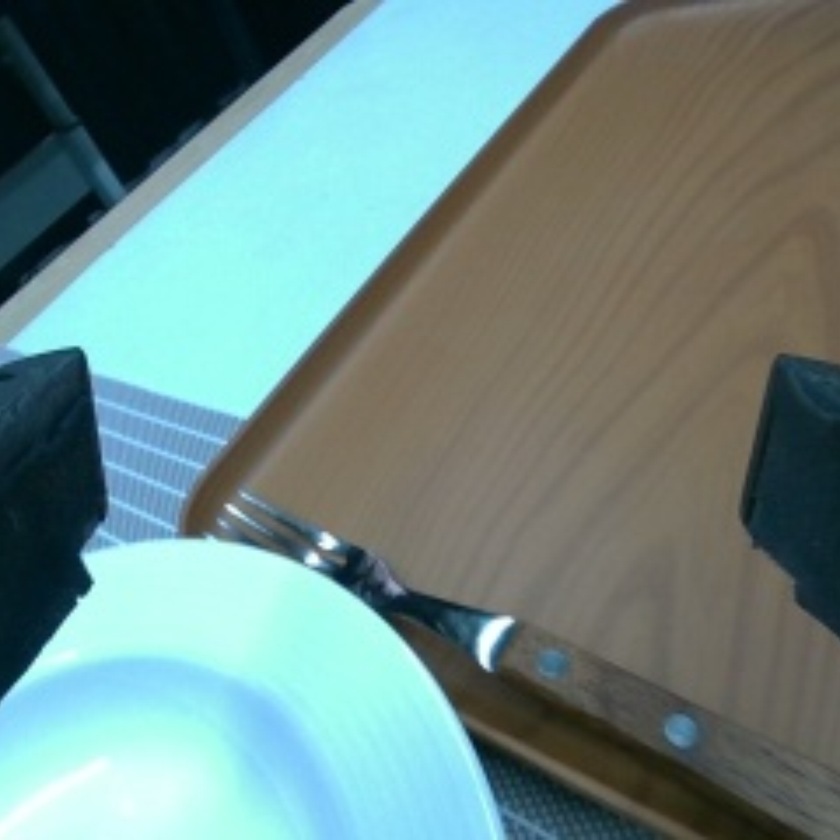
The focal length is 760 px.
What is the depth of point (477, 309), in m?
0.28
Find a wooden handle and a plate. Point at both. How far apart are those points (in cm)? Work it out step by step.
Wooden handle: at (799, 796), depth ≈ 12.9 cm
Plate: at (225, 708), depth ≈ 18.1 cm
Gap across the image ≈ 10.8 cm
Depth gap = 18.1 − 12.9 = 5.2 cm
Straight-line distance = √(gap across the image² + depth gap²) = √(10.8² + 5.2²) = 12.0 cm
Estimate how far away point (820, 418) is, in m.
0.08
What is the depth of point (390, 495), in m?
0.23
